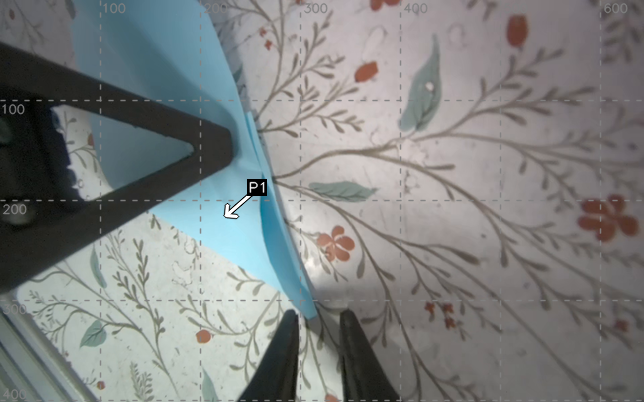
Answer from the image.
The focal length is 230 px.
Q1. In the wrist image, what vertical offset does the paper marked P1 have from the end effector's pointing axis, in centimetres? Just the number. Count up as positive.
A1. 2.8

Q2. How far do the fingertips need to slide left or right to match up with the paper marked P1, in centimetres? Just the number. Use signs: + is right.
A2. -4.6

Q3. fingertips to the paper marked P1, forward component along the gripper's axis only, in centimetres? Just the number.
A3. 3.6

